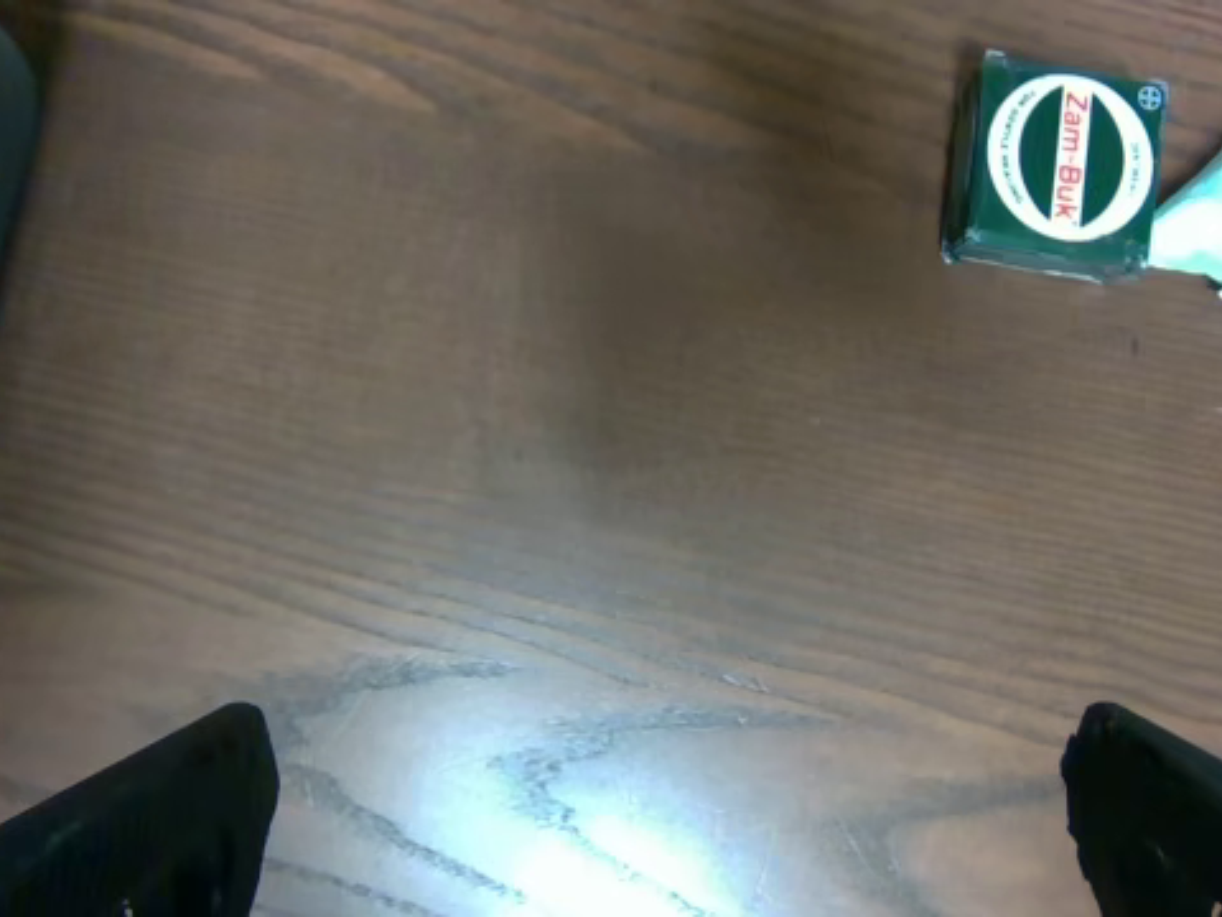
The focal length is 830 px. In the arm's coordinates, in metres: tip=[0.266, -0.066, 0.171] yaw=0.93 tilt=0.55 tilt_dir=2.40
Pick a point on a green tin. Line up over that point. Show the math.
Green tin: pixel (1055, 138)
Where the gripper would land: (629, 610)
Gap right in the picture ≈ 0.135 m
Gap up in the picture ≈ 0.153 m
Picture right, in the arm's axes = (cos(yaw), sin(yaw)) = (cos(0.93), sin(0.93)) = (0.598, 0.802)
Picture up, in the arm's axes = (-sin(yaw), cos(yaw)) = (-0.802, 0.598)
Move = gap right * picture right + gap up * picture up = 0.135 * (0.598, 0.802) + 0.153 * (-0.802, 0.598) = (-0.042, 0.200) m
New position = tip + move = (0.266, -0.066) + (-0.042, 0.200) = (0.224, 0.134) m
Distance to move = sqrt((-0.042)^2 + 0.200^2) = 0.204 m
Lined up already (within 0.02 m)? 0.204 >= 0.02, so no
